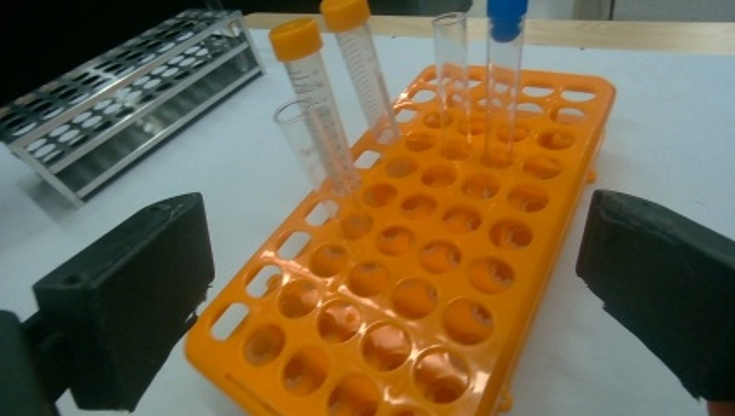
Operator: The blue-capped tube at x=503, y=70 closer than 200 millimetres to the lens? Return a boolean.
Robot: True
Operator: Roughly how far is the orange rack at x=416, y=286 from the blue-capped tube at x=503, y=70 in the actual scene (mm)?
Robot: 102
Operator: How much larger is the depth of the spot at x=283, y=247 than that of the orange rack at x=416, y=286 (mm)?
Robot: 38
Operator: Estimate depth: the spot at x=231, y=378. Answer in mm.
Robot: 145
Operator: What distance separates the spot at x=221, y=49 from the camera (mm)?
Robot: 409
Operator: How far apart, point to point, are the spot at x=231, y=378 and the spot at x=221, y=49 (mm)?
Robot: 372
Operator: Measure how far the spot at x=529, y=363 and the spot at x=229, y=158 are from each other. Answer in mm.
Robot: 286
